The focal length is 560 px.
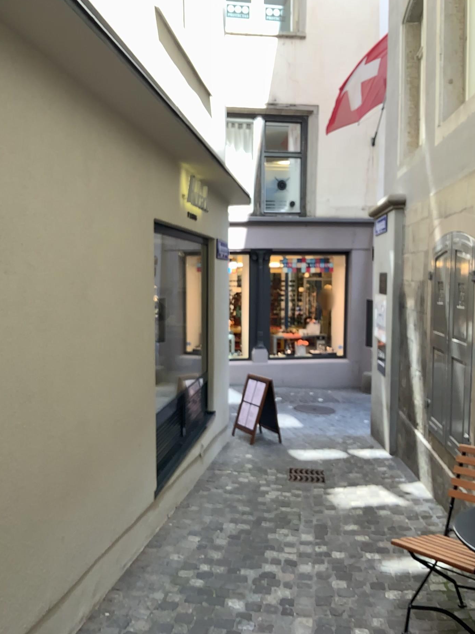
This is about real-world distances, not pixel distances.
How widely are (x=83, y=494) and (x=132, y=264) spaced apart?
4.37 ft

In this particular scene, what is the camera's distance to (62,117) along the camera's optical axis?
7.91 feet

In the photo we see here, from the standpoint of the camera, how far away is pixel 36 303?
2210mm

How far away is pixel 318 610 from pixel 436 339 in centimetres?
257

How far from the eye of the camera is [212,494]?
479 centimetres

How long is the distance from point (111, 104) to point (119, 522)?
231cm

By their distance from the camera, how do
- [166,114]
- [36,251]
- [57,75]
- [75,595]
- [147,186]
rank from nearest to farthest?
1. [36,251]
2. [57,75]
3. [75,595]
4. [166,114]
5. [147,186]

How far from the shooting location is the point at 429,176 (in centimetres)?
483

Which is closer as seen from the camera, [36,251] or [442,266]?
[36,251]

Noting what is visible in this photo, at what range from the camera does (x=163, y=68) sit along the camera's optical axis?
4.02 m

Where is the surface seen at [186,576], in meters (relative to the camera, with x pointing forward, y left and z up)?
(3.27, 0.30, -1.53)

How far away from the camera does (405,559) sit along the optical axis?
3487 millimetres

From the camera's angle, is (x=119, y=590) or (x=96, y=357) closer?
(x=96, y=357)

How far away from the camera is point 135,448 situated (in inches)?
137

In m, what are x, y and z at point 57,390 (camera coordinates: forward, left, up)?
(2.40, 0.78, -0.32)

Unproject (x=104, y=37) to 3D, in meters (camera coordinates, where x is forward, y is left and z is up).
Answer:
(2.04, 0.49, 1.02)

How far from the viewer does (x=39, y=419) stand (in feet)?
7.38

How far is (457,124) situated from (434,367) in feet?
6.45

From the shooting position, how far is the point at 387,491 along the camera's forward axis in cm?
494

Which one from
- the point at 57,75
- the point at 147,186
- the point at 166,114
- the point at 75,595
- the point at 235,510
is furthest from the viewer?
the point at 235,510

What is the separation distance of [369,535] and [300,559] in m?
0.66

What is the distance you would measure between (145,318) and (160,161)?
120 centimetres
